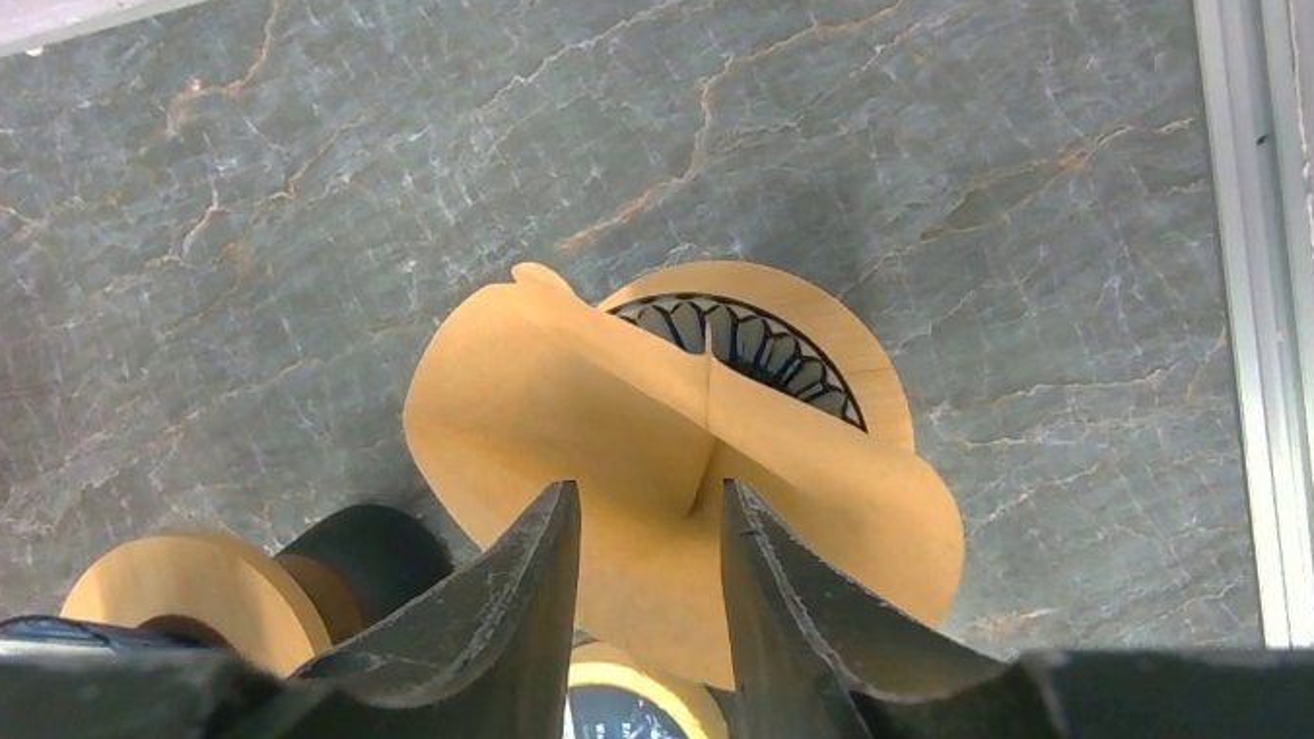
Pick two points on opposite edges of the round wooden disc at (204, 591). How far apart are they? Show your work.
True span ≈ 9.3 cm
Edge pixels: (95, 562), (324, 624)
Span in the image = √((324 - 95)² + (624 - 562)²) = 237 px
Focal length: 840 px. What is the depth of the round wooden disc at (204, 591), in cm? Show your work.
Distance from the camera = focal length × true span / span in the image = 840 × 9.3 / 237 = 33.0 cm
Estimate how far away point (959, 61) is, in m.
0.37
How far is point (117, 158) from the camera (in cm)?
46.9
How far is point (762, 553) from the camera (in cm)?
10.7
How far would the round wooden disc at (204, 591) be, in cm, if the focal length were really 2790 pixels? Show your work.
Distance from the camera = focal length × true span / span in the image = 2790 × 9.3 / 237 = 109.5 cm
